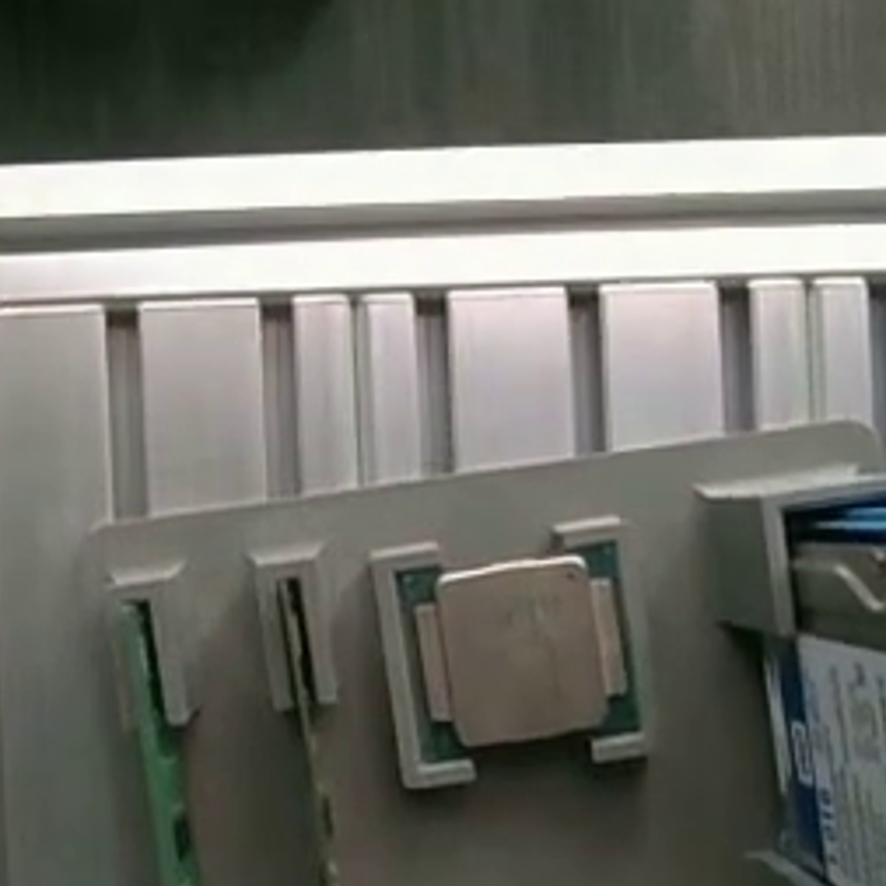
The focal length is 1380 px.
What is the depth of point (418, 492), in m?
0.352
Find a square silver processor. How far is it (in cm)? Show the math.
Pixel: (523, 646)
Endpoints: (510, 566), (533, 736)
Apparent size = √((533 - 510)² + (736 - 566)²) = 172 px
True size ≈ 4.2 cm
Distance = focal length · true size / apparent size = 1380 · 4.2 / 172 = 33.7 cm
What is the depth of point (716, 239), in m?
0.361
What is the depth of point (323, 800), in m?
0.336
